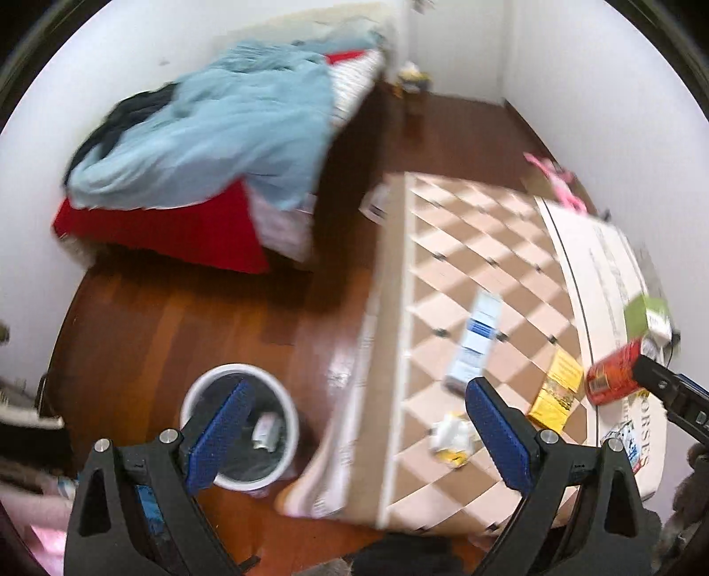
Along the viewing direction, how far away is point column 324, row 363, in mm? About 766 millimeters.
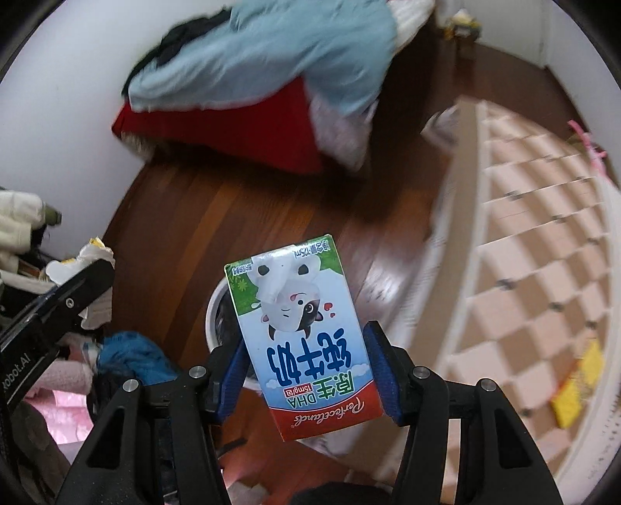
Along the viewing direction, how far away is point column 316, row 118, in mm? About 509 millimeters.
